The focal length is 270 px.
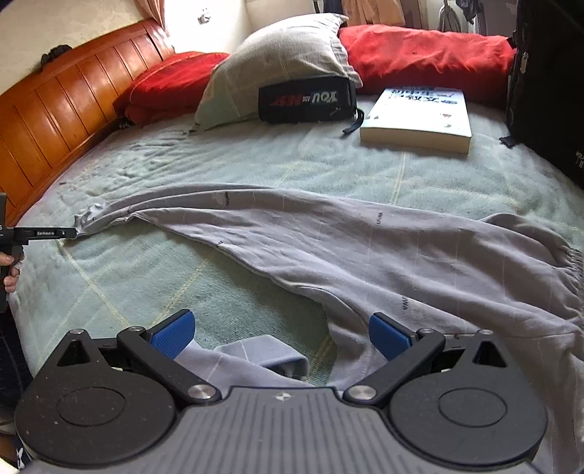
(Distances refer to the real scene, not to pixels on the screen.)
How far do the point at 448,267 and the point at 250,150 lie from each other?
0.393m

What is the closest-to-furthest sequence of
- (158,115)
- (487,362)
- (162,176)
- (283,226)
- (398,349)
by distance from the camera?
(487,362) < (398,349) < (283,226) < (162,176) < (158,115)

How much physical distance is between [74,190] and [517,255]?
1000 mm

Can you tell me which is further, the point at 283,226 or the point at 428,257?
the point at 283,226

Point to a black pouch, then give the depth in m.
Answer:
[307,100], 0.493 m

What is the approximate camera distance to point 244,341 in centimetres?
19.8

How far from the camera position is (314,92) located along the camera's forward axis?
0.482 m

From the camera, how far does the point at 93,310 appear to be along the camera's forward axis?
28.6cm

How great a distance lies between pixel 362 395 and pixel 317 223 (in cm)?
24.0

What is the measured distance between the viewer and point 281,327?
221mm

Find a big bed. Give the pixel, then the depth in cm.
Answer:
[329,171], 36.5 cm

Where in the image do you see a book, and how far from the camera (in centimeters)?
(416, 117), 38.5 centimeters

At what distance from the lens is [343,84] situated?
452mm

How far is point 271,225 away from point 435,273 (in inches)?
7.22

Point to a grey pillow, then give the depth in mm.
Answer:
[277, 58], 523 mm

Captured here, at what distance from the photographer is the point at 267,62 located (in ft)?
1.754

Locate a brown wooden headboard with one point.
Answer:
(62, 120)

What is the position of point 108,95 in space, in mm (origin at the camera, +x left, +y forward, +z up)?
(896, 1002, 795)

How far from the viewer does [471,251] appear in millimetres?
206

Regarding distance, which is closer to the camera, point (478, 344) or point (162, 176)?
point (478, 344)

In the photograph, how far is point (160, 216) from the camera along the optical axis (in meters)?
0.368

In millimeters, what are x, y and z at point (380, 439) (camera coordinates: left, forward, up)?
(-19, 41, -37)

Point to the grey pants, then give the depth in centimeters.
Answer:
[383, 248], 24.4 centimeters
